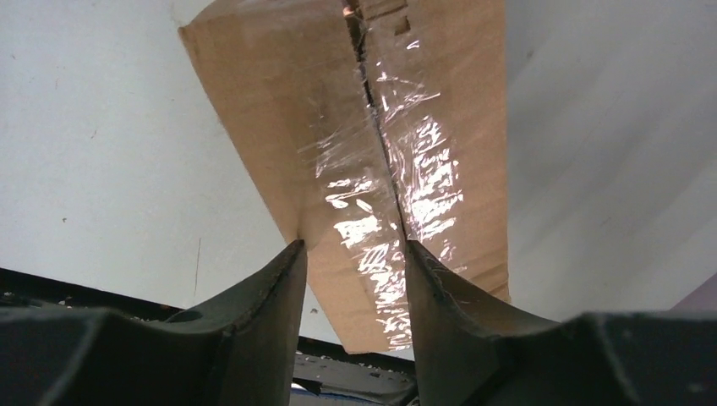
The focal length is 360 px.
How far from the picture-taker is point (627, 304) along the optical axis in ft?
1.742

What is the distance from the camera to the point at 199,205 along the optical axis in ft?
0.847

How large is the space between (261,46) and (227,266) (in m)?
0.225

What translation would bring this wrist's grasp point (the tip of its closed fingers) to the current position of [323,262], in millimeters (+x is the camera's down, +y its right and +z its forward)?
(8, -14, 8)

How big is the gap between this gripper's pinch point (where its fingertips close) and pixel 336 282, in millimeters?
24

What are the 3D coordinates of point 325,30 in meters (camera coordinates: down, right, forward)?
(-0.051, -0.010, 0.107)

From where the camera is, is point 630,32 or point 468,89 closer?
point 468,89

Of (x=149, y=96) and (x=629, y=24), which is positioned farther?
(x=629, y=24)

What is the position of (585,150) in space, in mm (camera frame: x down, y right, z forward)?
(-50, 209, 336)

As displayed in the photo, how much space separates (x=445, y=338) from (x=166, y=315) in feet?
0.984

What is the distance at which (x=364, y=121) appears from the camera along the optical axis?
125mm

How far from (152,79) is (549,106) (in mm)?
289

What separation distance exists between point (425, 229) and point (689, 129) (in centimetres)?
37.8

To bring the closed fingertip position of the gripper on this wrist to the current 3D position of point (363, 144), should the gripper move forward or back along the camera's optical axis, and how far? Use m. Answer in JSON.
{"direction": "back", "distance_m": 0.020}

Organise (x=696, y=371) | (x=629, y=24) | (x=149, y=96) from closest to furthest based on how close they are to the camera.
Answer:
(x=696, y=371), (x=149, y=96), (x=629, y=24)

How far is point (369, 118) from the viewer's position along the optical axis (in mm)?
124

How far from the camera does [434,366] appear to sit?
0.086 meters

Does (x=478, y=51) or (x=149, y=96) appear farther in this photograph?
(x=149, y=96)

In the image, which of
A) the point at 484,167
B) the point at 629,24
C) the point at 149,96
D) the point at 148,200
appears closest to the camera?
the point at 484,167

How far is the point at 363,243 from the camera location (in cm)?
15.3

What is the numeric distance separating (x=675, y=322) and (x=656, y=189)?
0.472m

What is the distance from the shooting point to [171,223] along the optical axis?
260mm

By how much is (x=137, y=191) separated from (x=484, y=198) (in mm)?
220

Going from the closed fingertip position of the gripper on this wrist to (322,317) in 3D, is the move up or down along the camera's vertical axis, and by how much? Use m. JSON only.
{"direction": "down", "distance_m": 0.094}

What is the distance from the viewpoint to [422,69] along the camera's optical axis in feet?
0.387

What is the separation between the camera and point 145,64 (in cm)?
20.3

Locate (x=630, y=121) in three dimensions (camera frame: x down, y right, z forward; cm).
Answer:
(-7.6, 24.8, 33.2)
